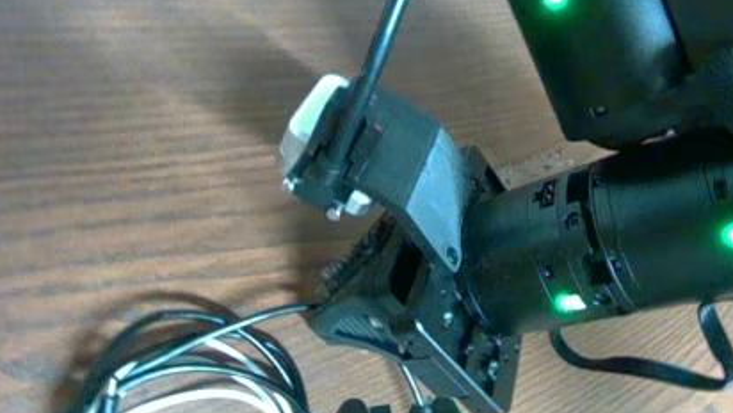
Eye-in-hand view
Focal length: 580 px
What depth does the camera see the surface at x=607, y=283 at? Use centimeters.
In camera coordinates, the surface at x=607, y=283 has a depth of 18.8 centimeters.
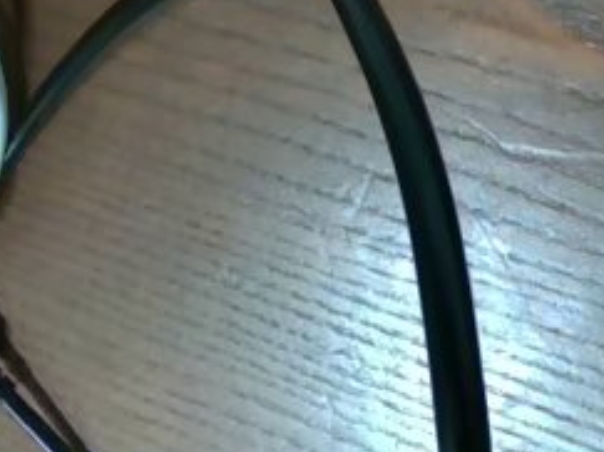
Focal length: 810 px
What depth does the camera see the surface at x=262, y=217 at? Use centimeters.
In camera coordinates, the surface at x=262, y=217 has a depth of 15.7 centimeters.
